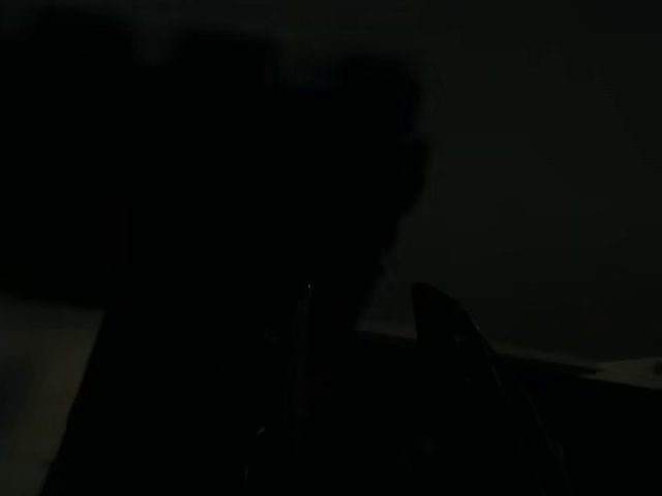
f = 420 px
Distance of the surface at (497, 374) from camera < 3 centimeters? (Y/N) N
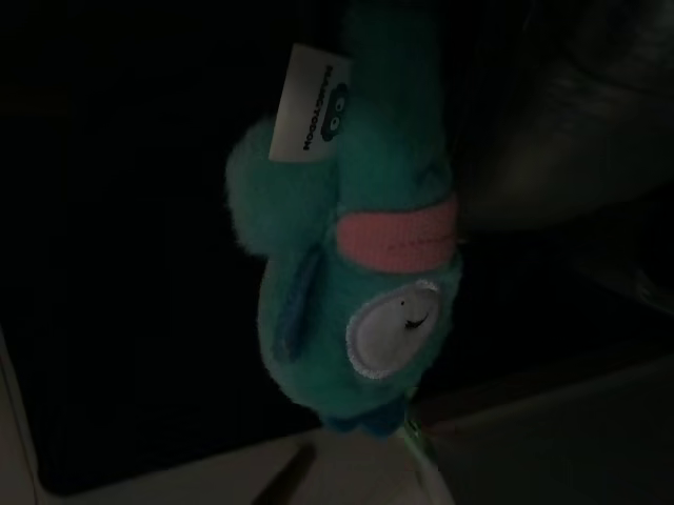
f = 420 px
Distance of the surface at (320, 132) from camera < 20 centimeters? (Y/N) Y
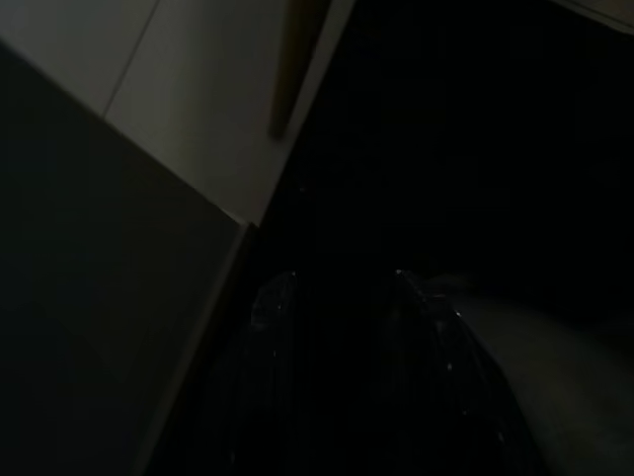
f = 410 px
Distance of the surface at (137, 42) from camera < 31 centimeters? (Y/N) N
